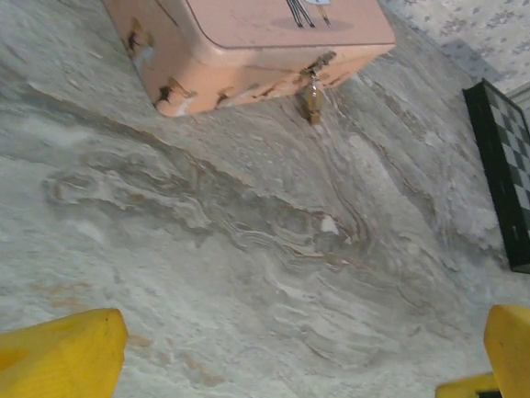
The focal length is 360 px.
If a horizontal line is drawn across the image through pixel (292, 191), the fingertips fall below it.
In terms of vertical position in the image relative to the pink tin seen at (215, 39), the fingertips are further down.
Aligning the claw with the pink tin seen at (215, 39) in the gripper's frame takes 2.0 inches left and 2.4 inches up.
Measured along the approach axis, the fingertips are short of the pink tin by 6.3 inches.
